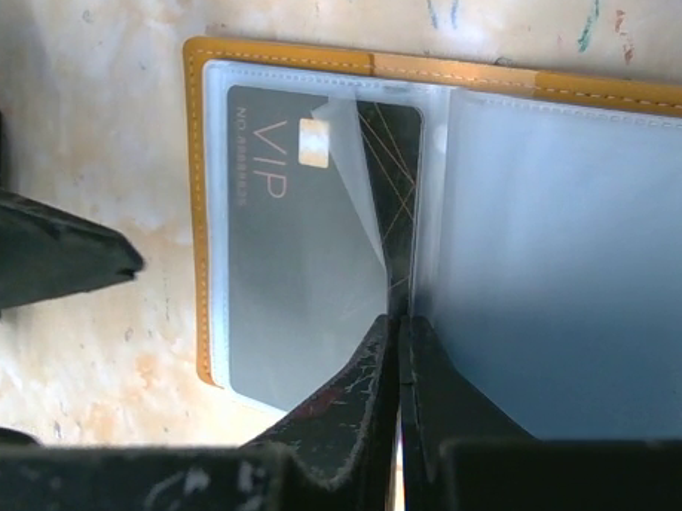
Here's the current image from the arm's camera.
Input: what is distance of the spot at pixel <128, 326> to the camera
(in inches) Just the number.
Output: 9.5
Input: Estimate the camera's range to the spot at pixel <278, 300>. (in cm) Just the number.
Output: 17.2
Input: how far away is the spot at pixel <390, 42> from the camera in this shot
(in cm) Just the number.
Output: 14.5
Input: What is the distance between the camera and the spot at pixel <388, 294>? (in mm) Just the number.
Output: 151
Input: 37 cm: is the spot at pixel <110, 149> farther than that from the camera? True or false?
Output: false
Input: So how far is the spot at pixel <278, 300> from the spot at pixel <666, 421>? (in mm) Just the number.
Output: 99
